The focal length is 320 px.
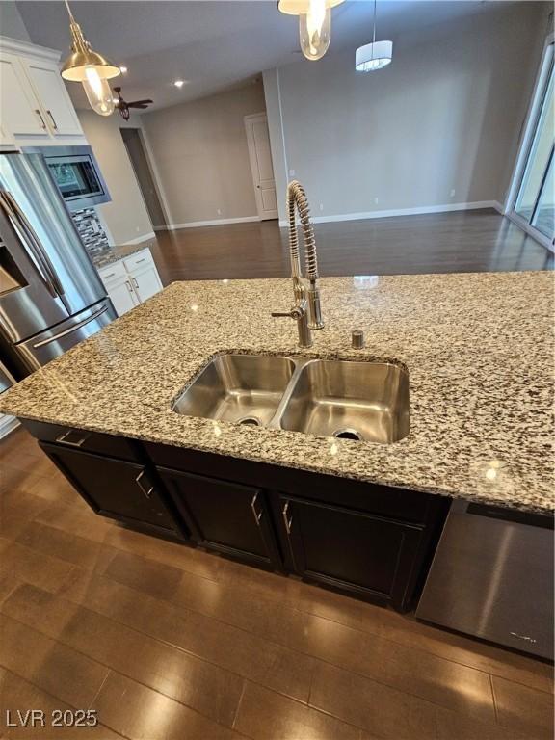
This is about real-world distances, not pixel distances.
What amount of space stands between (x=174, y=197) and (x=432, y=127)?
21.7 ft

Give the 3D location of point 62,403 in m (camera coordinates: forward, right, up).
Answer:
(1.04, -0.71, -0.11)

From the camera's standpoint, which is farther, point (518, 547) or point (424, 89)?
point (424, 89)

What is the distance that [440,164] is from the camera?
20.8 feet

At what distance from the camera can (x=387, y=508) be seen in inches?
32.0

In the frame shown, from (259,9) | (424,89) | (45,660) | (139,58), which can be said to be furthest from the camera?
(424,89)

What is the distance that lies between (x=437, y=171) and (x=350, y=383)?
730 cm

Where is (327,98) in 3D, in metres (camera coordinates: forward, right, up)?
(6.15, 0.97, 5.28)

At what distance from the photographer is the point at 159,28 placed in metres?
3.39

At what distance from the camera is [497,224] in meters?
5.52

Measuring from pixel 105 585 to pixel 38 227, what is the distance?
2205 millimetres

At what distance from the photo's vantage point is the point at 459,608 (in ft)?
3.32

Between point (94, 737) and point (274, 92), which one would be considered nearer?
point (94, 737)

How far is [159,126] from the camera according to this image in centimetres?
813

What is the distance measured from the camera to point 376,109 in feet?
20.0

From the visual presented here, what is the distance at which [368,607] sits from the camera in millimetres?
1255

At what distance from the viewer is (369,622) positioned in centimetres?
121

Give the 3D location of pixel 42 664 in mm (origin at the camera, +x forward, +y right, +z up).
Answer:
(1220, -907, -1138)

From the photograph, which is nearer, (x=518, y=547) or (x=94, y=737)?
(x=518, y=547)

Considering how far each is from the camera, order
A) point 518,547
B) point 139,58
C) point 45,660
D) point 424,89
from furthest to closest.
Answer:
point 424,89 > point 139,58 > point 45,660 > point 518,547

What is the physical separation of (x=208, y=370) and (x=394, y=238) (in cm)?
541

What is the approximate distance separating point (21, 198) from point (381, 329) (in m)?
2.38

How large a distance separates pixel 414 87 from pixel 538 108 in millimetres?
2078
